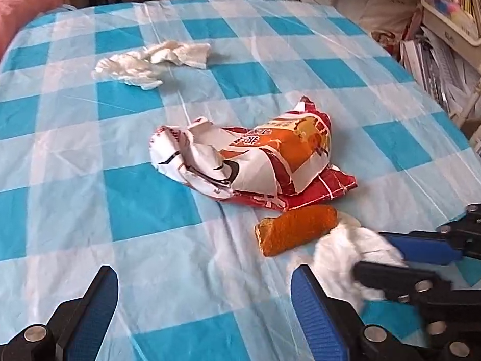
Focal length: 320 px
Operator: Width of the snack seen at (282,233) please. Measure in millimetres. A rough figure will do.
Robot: 21 mm
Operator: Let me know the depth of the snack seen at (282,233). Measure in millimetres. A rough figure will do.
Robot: 173 mm
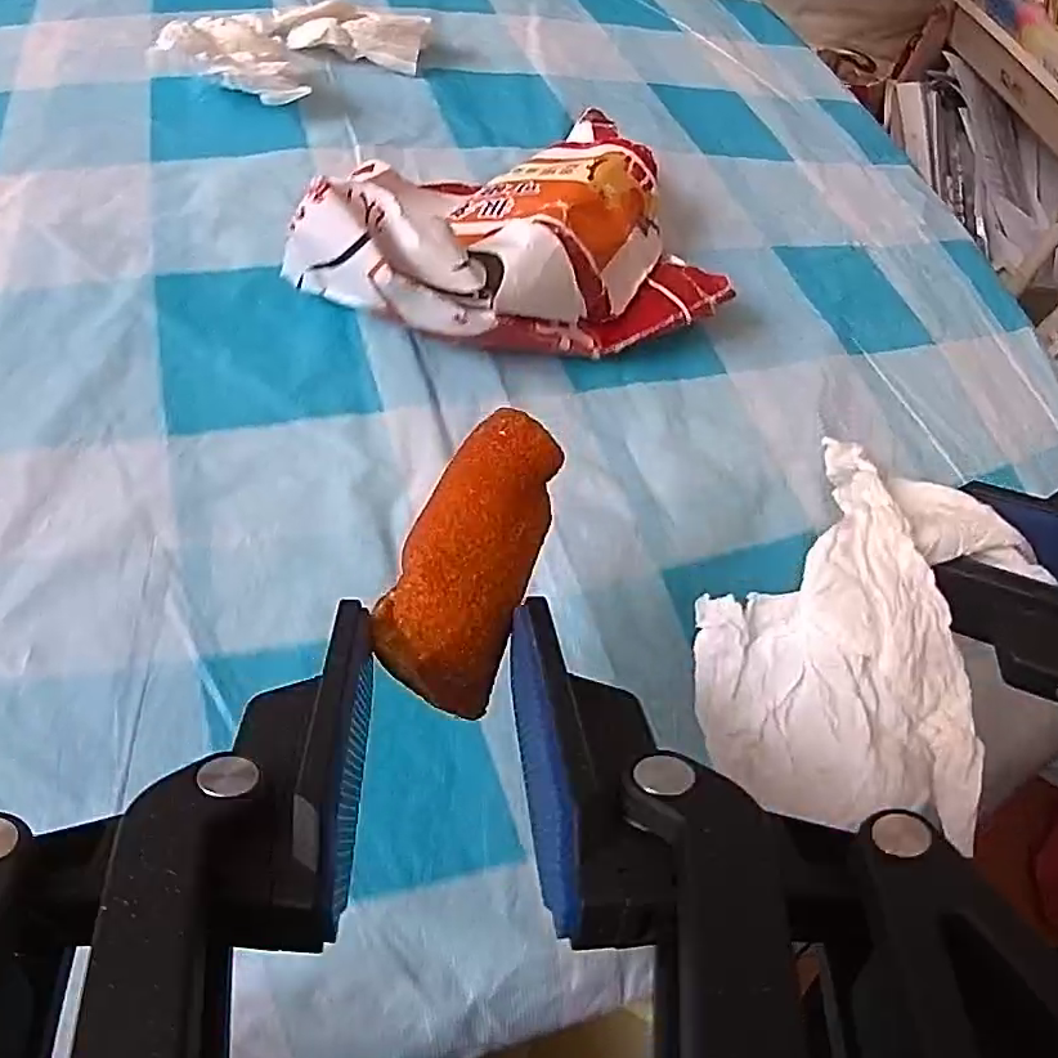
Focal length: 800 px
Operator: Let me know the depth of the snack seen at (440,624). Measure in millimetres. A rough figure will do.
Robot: 118 mm
